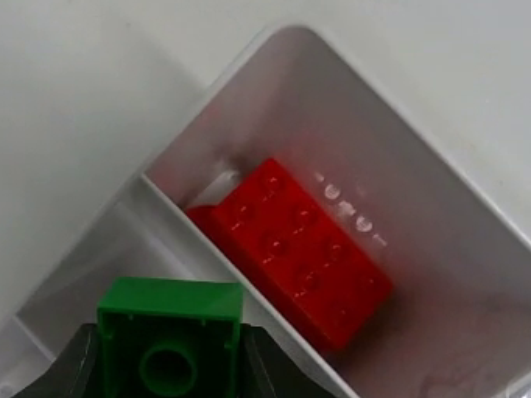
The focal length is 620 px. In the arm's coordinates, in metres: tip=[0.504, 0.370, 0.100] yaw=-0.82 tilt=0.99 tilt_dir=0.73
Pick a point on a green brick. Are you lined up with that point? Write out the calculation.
Green brick: pixel (168, 333)
Where the gripper would land, going straight down: (174, 335)
Offset right in the image ~ -0.002 m
Offset up in the image ~ 0.001 m
Image right, in the arm's axes = (cos(yaw), sin(yaw)) = (cos(-0.82), sin(-0.82)) = (0.682, -0.731)
Image up, in the arm's axes = (-sin(yaw), cos(yaw)) = (0.731, 0.682)
Move = offset right * image right + offset up * image up = -0.002 * (0.682, -0.731) + 0.001 * (0.731, 0.682) = (-0.001, 0.002) m
Target = tip + move = (0.504, 0.370) + (-0.001, 0.002) = (0.503, 0.372) m
Distance to move = sqrt((-0.001)**2 + 0.002**2) = 0.002 m
Lined up (within 0.02 m)? 0.002 < 0.02, so yes
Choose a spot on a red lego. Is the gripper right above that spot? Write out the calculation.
Red lego: pixel (270, 224)
Where the gripper would land, going straight down: (174, 335)
Offset right in the image ~ 0.033 m
Offset up in the image ~ 0.037 m
Image right, in the arm's axes = (cos(yaw), sin(yaw)) = (cos(-0.82), sin(-0.82)) = (0.682, -0.731)
Image up, in the arm's axes = (-sin(yaw), cos(yaw)) = (0.731, 0.682)
Move = offset right * image right + offset up * image up = 0.033 * (0.682, -0.731) + 0.037 * (0.731, 0.682) = (0.050, 0.001) m
Target = tip + move = (0.504, 0.370) + (0.050, 0.001) = (0.554, 0.371) m
Distance to move = sqrt(0.050**2 + 0.001**2) = 0.050 m
Lined up (within 0.02 m)? 0.050 >= 0.02, so no
